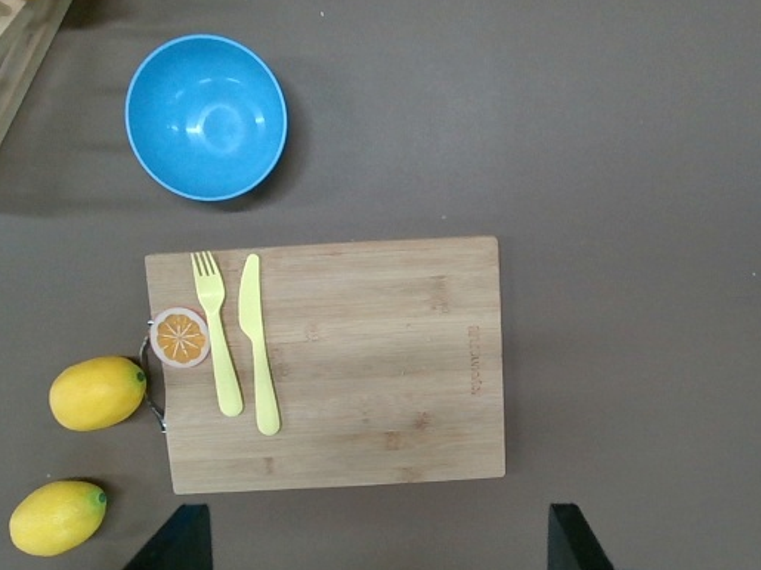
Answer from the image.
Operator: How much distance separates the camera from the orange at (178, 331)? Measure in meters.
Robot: 0.538
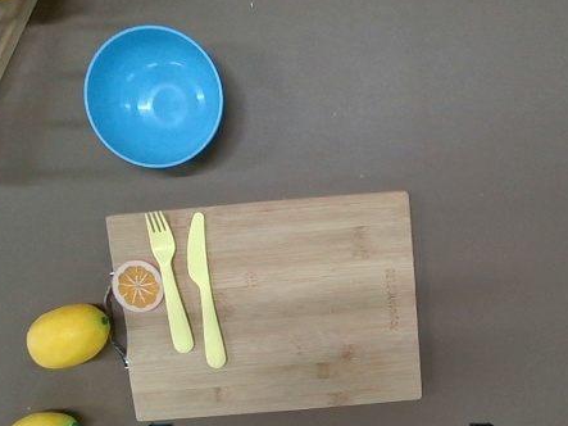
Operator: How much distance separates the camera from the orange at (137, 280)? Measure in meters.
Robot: 0.543
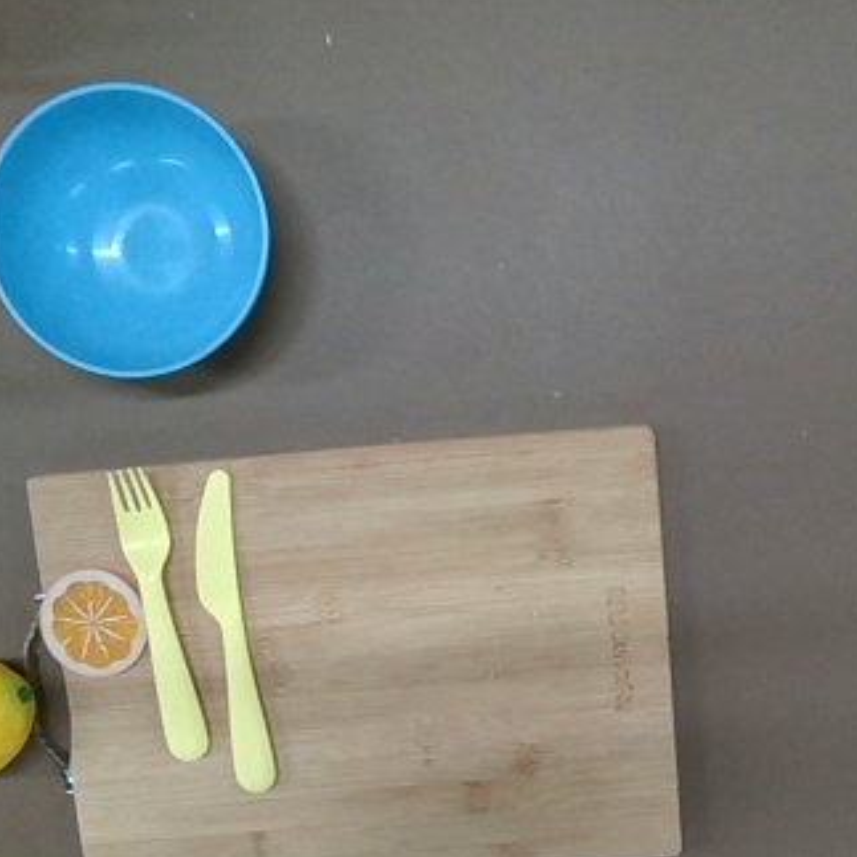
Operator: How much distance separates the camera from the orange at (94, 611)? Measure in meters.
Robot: 0.543
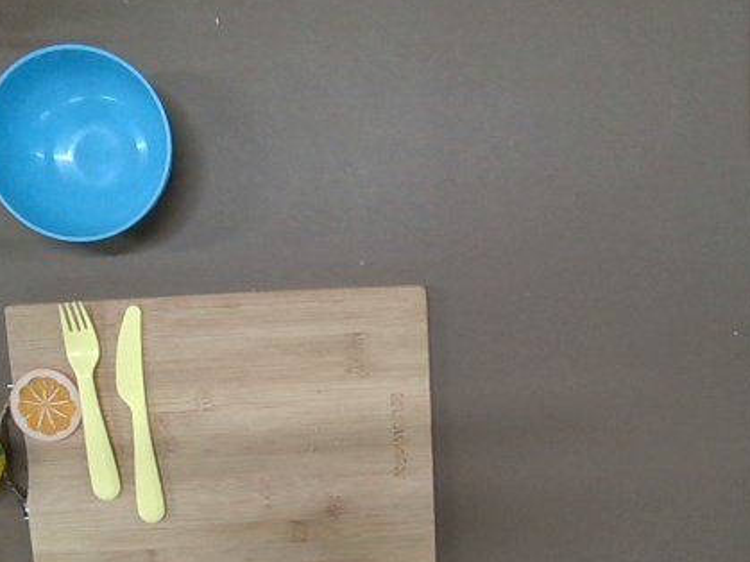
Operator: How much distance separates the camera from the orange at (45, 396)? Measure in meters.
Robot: 0.546
